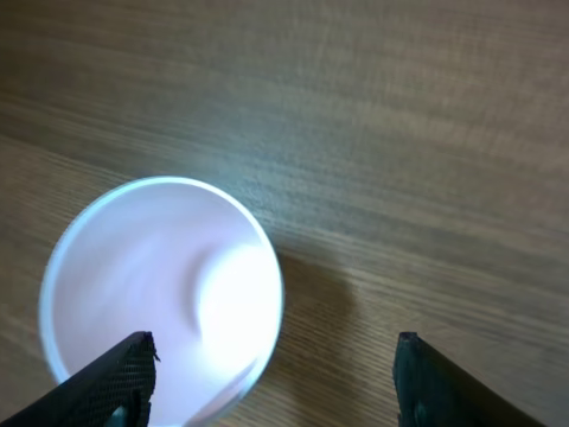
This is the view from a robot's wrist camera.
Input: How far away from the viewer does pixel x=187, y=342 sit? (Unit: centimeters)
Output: 18.7
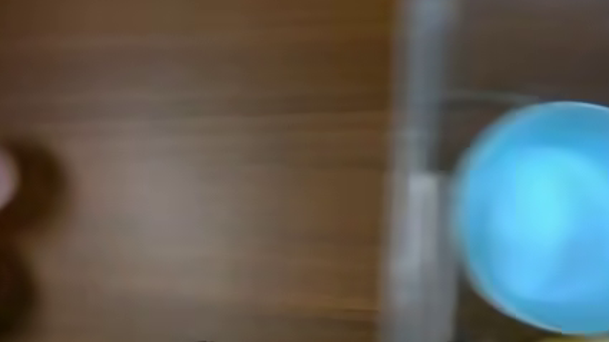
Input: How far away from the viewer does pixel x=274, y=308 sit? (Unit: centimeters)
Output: 30.6
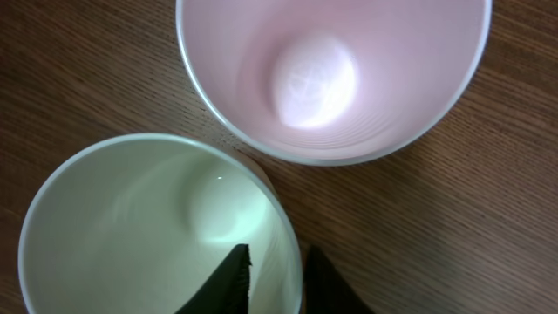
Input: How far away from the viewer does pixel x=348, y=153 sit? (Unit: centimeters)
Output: 7.6
